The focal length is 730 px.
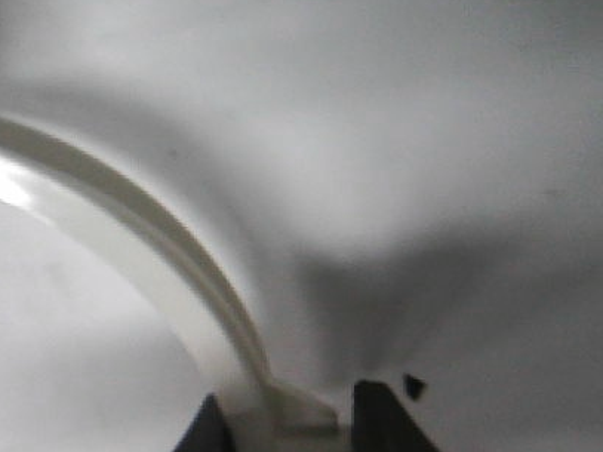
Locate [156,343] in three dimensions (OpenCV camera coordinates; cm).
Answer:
(-2.8, 2.3, 14.0)

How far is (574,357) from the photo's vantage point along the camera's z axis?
13.7 centimetres

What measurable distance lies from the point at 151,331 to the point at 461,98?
7.1 cm

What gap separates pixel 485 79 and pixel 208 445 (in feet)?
0.247

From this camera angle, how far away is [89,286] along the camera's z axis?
13.7 centimetres

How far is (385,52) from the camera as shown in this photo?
0.409 feet

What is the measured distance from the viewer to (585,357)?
0.137 m

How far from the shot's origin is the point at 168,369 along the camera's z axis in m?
0.141

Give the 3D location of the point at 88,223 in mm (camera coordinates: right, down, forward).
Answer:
(-28, 0, 94)

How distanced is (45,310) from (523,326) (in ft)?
0.296

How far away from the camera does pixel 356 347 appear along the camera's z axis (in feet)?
0.452

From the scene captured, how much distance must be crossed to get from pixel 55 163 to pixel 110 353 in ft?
0.183

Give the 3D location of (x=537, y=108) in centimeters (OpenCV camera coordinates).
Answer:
(4.0, -2.0, 12.6)

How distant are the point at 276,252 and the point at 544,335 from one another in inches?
2.05

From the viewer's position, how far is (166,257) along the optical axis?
9.5 cm

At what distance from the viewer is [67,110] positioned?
0.129 metres

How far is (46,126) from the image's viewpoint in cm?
13.0

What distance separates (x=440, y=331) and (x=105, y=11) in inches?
3.24
